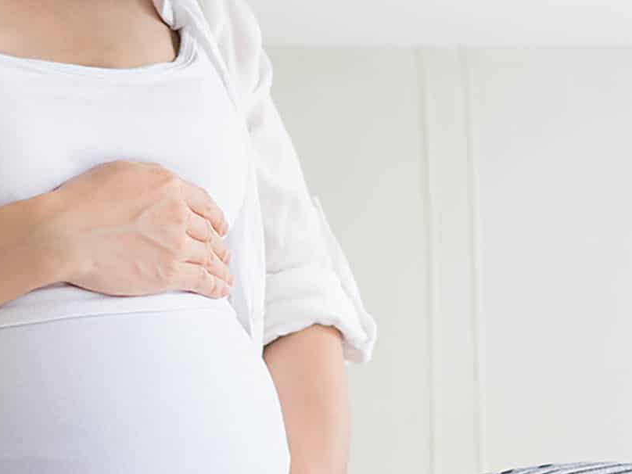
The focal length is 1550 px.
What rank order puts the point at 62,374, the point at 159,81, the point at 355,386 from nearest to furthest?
the point at 62,374, the point at 159,81, the point at 355,386

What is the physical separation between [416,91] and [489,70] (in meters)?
0.08

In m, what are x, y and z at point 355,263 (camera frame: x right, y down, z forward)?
(0.04, 0.03, 1.59)

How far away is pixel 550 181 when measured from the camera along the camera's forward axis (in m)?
1.60

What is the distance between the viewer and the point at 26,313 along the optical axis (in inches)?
34.5

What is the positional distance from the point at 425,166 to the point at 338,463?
22.9 inches

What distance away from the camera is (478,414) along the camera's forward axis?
5.18 feet

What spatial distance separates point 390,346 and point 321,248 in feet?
1.39

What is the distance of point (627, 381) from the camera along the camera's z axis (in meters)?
1.59

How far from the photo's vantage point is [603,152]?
161 cm

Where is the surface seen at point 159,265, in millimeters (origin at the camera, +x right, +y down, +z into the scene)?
(-93, 17, 921)

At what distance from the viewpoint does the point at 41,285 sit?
0.87 m

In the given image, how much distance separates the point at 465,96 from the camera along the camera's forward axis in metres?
1.61

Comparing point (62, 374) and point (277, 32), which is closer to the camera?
point (62, 374)

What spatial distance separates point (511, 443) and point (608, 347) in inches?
5.3

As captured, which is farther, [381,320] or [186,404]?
[381,320]

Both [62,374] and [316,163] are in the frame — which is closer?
[62,374]

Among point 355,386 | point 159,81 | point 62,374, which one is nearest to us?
point 62,374

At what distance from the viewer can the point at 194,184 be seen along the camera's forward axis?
100 centimetres

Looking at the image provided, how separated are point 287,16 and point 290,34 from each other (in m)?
0.02

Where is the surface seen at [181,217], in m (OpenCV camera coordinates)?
(-0.08, -0.01, 0.94)

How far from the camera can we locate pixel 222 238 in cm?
101

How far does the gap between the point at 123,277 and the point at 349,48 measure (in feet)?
2.57
